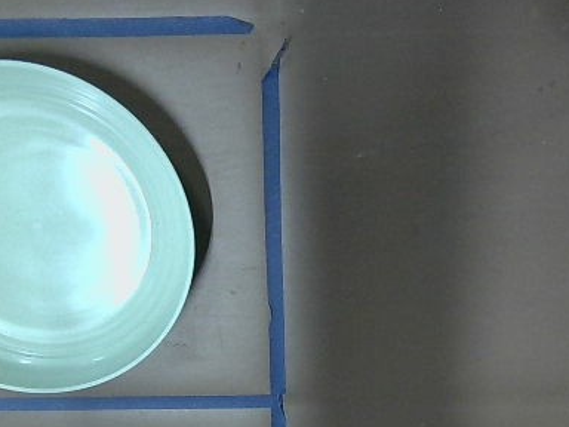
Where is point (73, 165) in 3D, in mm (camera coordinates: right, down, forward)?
(-123, -28, 413)

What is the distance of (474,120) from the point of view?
0.400 meters

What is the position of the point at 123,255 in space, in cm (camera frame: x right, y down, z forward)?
(-9.8, 2.6, 42.7)

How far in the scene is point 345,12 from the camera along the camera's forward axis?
15.22 inches

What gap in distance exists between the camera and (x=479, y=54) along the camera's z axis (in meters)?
0.390

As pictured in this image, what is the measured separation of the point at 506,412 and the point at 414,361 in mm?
75

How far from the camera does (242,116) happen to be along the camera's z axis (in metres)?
0.406

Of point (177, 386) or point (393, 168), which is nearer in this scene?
point (393, 168)

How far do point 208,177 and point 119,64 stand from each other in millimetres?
80

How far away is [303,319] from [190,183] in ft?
0.367

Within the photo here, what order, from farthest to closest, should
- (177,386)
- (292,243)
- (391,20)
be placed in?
1. (177,386)
2. (292,243)
3. (391,20)

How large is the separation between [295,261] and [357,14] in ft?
0.492

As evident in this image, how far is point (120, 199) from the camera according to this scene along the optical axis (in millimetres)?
418

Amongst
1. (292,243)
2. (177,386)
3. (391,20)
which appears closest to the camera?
(391,20)

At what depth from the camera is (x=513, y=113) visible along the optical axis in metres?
0.398

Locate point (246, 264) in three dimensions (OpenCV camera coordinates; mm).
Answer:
(-23, 32, 432)

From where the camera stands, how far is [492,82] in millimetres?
394

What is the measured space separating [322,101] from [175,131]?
0.087 m

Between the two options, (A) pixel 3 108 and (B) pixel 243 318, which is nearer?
(A) pixel 3 108

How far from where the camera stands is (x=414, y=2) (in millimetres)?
383

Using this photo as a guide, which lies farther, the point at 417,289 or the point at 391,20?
the point at 417,289

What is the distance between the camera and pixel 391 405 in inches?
17.98

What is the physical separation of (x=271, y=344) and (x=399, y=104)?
0.563ft
